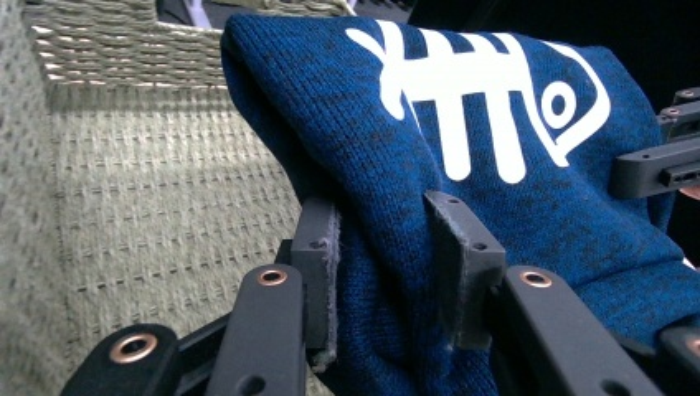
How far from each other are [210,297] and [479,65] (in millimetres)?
220

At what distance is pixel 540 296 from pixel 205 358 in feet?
0.205

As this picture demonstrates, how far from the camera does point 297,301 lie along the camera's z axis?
64mm

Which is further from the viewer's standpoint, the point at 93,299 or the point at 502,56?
the point at 93,299

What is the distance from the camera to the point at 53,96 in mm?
293

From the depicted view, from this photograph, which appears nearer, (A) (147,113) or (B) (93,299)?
(B) (93,299)

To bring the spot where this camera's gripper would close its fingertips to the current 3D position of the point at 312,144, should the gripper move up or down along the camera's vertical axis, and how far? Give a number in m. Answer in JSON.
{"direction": "up", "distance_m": 0.020}

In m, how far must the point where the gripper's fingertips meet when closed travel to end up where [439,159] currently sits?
0.035

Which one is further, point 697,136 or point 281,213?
point 281,213

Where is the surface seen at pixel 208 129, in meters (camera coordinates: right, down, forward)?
(-0.131, -0.064, 0.334)

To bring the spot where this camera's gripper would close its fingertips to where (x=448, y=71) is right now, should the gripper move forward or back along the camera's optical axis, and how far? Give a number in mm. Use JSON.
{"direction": "forward", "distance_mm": 23}

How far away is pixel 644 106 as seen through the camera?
0.180m

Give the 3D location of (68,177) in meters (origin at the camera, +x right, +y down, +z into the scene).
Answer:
(-0.203, -0.014, 0.258)

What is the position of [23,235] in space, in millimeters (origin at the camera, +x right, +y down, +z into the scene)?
(-149, 17, 163)

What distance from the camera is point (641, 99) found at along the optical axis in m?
0.180

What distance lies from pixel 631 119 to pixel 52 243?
32.3 centimetres

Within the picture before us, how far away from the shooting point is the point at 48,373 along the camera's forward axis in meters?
0.162

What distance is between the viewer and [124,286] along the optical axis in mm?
231

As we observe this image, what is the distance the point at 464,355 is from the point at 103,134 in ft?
1.043

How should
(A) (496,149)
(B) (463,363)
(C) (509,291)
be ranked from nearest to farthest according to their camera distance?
1. (C) (509,291)
2. (B) (463,363)
3. (A) (496,149)

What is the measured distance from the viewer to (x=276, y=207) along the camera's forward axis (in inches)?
12.29

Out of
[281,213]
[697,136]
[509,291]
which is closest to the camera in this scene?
[509,291]

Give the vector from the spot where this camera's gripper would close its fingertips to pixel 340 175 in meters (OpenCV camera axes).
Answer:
(-0.013, -0.012, -0.025)

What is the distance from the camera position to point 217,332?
0.221 ft

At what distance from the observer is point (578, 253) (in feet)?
0.500

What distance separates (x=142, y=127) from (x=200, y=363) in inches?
11.83

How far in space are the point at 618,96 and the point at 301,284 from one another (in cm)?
19.2
